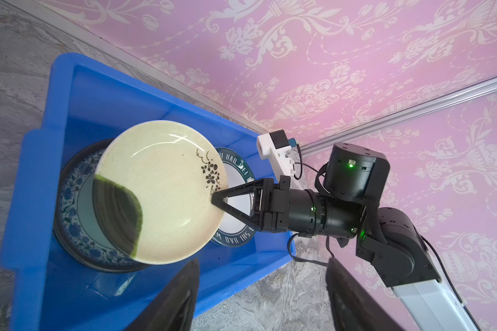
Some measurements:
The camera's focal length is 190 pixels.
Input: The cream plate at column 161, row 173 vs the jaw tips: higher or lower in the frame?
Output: higher
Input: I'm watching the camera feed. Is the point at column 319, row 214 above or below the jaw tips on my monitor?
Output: above
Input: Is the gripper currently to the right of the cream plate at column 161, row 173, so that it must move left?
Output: yes
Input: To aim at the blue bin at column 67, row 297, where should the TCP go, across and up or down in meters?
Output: left by 0.195 metres, then down by 0.109 metres
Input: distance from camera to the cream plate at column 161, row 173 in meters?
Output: 0.224 metres
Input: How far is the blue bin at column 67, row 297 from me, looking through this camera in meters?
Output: 0.186 metres
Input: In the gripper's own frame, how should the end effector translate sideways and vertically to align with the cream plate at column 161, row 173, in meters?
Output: left by 0.120 metres, then down by 0.023 metres
